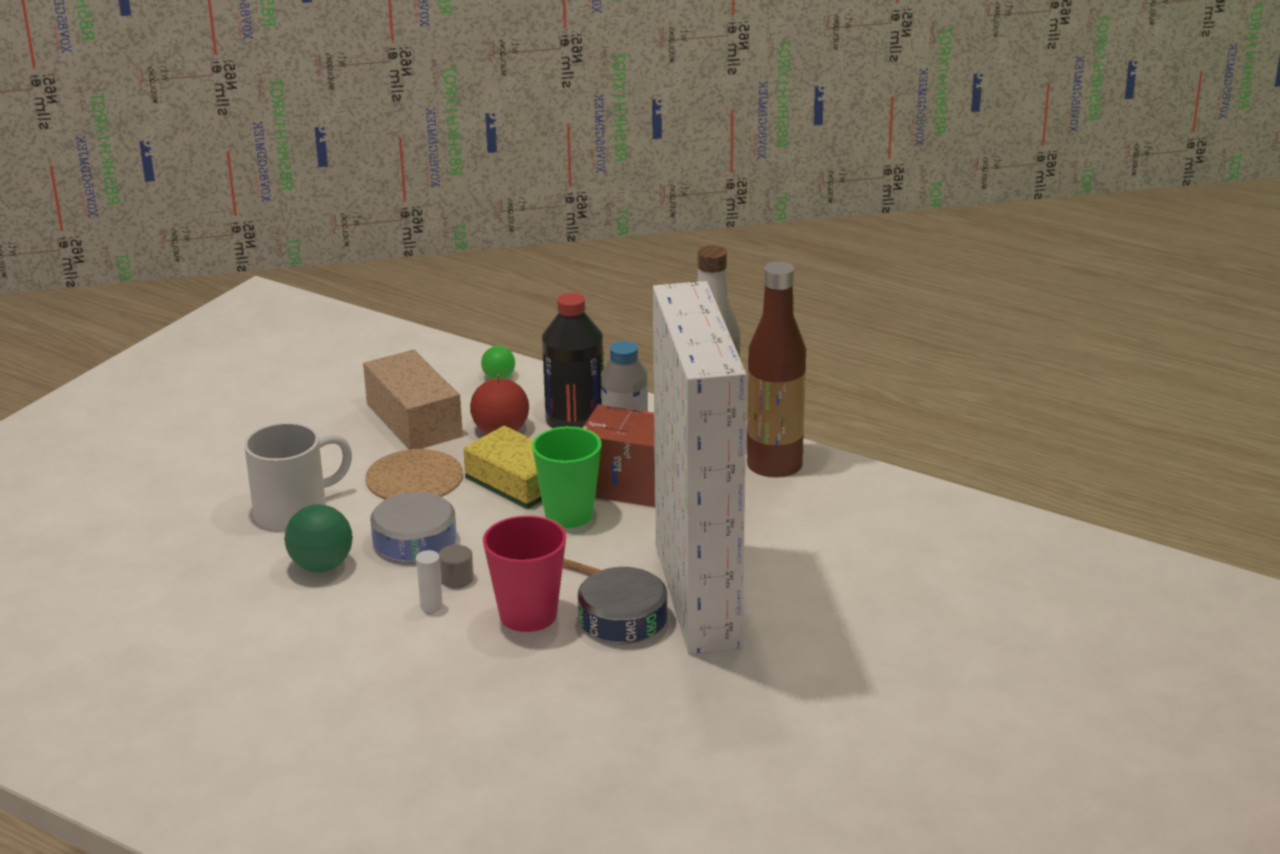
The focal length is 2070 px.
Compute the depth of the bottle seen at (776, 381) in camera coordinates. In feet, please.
7.0 feet.

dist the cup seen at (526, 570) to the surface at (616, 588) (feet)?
0.3 feet.

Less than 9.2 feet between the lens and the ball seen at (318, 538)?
Yep.

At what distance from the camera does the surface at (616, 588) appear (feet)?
6.4 feet.

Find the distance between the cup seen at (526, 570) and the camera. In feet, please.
6.2 feet.

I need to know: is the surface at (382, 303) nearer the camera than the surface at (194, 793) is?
Nope.

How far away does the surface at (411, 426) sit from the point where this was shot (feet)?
7.3 feet.

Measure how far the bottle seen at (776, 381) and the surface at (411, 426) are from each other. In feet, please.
1.3 feet.

